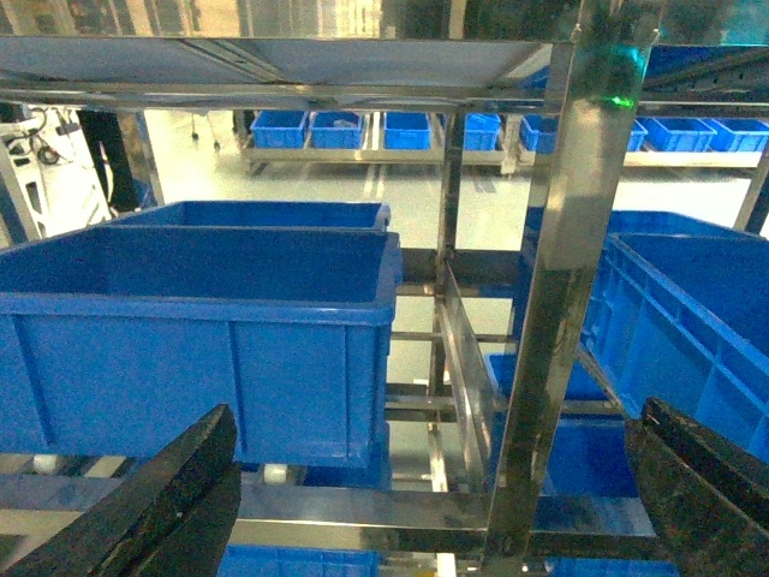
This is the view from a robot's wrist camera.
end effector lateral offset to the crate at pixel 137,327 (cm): left: 23.2
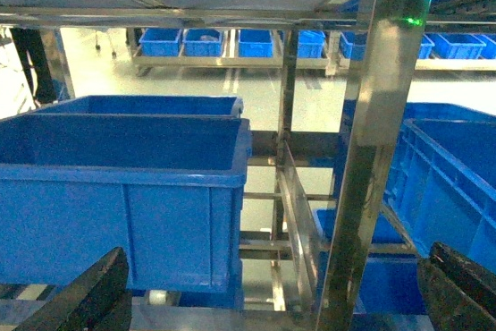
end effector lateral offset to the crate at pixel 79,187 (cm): left: 20.2
